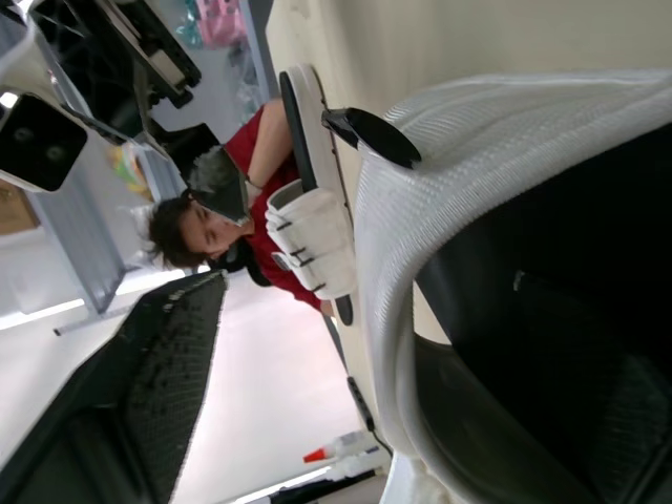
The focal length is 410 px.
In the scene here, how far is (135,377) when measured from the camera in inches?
2.32

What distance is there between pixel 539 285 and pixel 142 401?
0.075m

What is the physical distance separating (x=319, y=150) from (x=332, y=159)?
0.55 inches

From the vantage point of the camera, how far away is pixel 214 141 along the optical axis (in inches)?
8.79

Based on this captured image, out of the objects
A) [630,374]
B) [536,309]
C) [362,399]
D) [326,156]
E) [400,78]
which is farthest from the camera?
[362,399]

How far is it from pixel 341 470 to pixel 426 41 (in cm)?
57.4

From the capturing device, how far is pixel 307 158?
38.8 centimetres

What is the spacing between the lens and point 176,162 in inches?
8.72

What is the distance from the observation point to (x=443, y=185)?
7.5 centimetres

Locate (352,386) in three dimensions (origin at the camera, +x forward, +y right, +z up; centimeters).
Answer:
(69.2, 2.5, -22.2)

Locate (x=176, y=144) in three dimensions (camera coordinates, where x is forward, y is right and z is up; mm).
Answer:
(221, -86, 59)

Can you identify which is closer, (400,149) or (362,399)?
(400,149)

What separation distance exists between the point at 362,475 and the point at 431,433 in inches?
21.83

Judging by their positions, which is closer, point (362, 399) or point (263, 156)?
point (362, 399)

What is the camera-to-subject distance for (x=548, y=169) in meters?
0.063

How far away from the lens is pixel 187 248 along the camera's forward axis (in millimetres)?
1166

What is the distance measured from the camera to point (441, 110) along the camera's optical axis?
10.6cm

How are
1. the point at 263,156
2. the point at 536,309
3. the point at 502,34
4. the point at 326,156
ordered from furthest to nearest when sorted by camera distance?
the point at 263,156
the point at 326,156
the point at 502,34
the point at 536,309

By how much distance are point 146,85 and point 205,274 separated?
14.1 centimetres

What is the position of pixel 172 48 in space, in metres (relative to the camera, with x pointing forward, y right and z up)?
(0.185, -0.074, 0.093)

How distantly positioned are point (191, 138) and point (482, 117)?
0.178m

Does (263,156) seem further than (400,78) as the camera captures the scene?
Yes

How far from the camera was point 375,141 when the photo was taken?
9.5cm
